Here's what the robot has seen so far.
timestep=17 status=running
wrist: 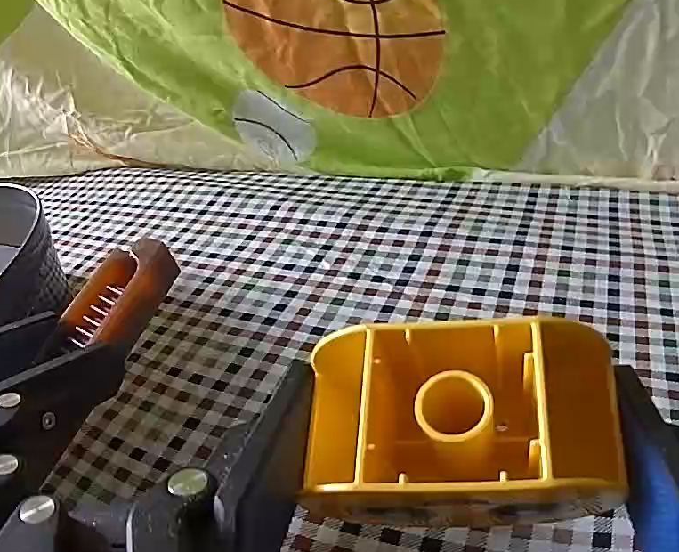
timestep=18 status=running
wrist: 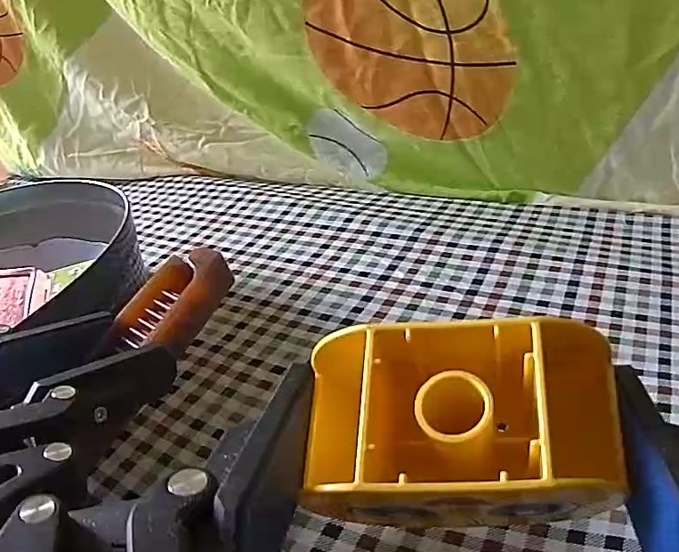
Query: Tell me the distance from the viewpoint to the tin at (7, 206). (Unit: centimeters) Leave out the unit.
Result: 38.3
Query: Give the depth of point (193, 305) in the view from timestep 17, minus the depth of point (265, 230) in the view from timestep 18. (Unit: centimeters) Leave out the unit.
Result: -11.1
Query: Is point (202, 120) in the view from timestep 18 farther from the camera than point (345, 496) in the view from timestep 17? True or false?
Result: true
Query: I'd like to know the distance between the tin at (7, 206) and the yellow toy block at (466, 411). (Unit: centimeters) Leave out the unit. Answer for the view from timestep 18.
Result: 42.2
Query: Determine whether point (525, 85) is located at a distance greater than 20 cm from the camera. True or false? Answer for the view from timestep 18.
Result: true
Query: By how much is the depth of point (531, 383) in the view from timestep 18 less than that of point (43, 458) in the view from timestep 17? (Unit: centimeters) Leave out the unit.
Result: 3.8
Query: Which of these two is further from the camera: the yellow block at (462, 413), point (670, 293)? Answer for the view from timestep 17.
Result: point (670, 293)
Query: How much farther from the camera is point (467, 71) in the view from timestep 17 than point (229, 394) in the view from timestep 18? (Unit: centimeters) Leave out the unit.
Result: 6.9
